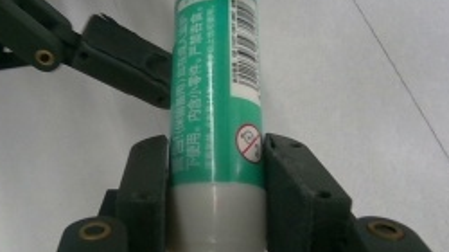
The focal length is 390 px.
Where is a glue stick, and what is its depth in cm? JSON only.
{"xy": [216, 213], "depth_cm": 7.7}
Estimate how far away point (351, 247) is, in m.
0.067
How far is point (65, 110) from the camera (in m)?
0.185
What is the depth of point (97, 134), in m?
0.177
